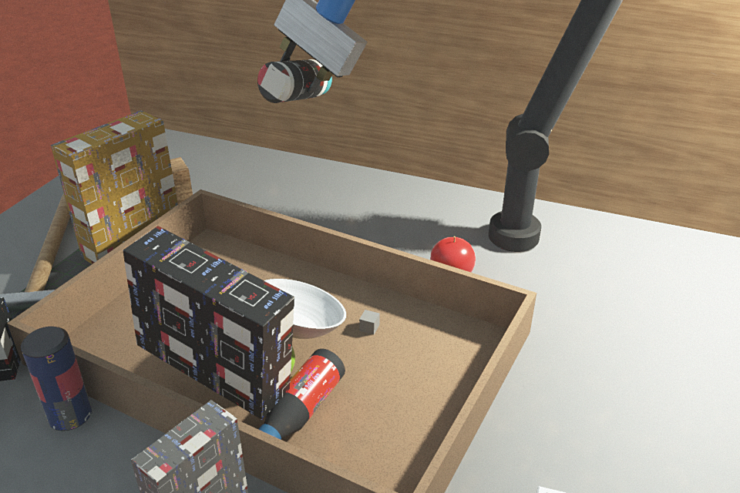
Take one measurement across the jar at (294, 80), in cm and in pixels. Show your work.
Actual size ≈ 6.0 cm
Edges: (293, 60), (296, 99)
Size in pixels = √((296 - 293)² + (99 - 60)²) = 39 px
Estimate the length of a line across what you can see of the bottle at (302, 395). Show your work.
Actual size ≈ 4.4 cm
Edges: (290, 386), (317, 408)
Size in pixels = √((317 - 290)² + (408 - 386)²) = 35 px
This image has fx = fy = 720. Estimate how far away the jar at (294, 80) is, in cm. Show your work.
Depth = focal length · actual size / size in pixels = 720 · 6.0 / 39 = 110.8 cm
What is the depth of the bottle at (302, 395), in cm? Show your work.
Depth = focal length · actual size / size in pixels = 720 · 4.4 / 35 = 90.5 cm
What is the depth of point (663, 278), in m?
1.171
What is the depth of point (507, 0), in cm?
119.4
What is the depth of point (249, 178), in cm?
143.4
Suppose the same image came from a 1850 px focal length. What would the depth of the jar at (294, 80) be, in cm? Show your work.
Depth = focal length · actual size / size in pixels = 1850 · 6.0 / 39 = 284.6 cm
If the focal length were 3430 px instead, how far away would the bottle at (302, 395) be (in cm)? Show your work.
Depth = focal length · actual size / size in pixels = 3430 · 4.4 / 35 = 431.2 cm
